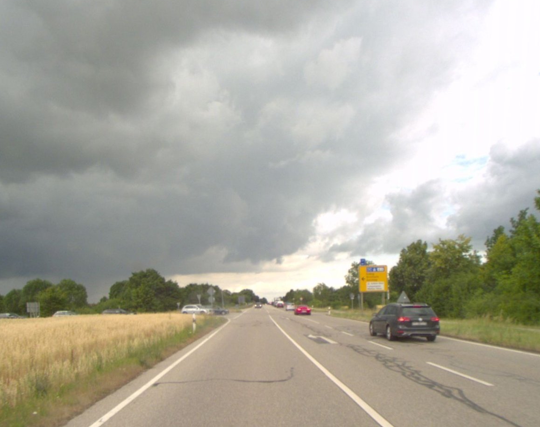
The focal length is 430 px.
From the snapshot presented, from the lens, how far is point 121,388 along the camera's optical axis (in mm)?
7609

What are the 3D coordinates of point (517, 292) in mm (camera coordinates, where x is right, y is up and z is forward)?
(17039, -5590, 29793)

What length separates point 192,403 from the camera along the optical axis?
259 inches

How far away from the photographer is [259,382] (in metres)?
8.32

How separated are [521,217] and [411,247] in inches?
436

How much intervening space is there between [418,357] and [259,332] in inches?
479

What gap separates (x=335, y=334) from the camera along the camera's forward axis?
2128cm

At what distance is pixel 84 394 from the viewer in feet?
22.0

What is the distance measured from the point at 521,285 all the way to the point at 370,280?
12.5 meters

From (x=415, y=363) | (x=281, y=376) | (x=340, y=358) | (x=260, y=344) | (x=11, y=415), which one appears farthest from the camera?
(x=260, y=344)

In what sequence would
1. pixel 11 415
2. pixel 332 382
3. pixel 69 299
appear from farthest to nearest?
pixel 69 299 → pixel 332 382 → pixel 11 415

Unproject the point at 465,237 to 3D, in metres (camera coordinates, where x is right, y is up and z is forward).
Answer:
(18.08, -2.53, 41.05)

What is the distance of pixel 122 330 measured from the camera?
15.4 meters

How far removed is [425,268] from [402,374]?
1521 inches

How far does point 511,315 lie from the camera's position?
2714 centimetres

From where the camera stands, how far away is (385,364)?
35.2 feet

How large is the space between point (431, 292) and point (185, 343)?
29.3m

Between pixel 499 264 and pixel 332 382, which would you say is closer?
pixel 332 382

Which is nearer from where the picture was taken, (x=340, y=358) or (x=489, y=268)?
(x=340, y=358)

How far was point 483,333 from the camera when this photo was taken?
60.4 feet

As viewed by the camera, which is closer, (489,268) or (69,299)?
(489,268)

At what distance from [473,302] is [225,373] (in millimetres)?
28835

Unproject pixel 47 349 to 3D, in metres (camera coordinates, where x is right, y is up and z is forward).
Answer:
(-5.09, -3.06, 9.03)
